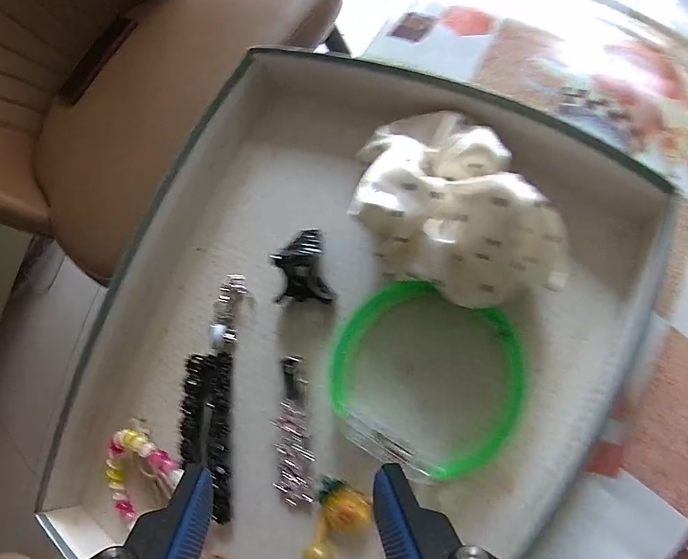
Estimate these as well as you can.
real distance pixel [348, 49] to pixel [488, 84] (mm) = 451
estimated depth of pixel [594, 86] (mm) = 182
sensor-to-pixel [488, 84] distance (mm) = 198
